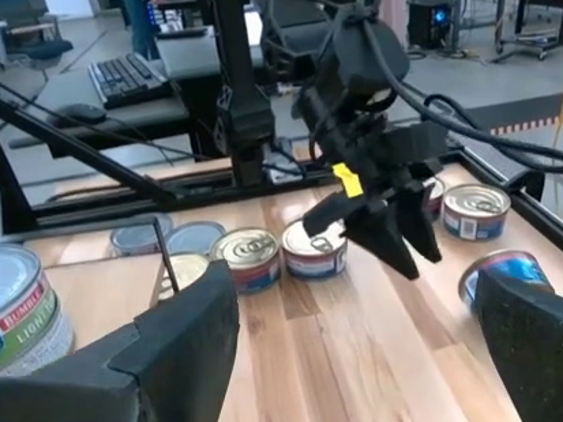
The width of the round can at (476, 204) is 7.9cm.
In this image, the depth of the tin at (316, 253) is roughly 53.1cm.
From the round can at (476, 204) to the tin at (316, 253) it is 22.8cm.
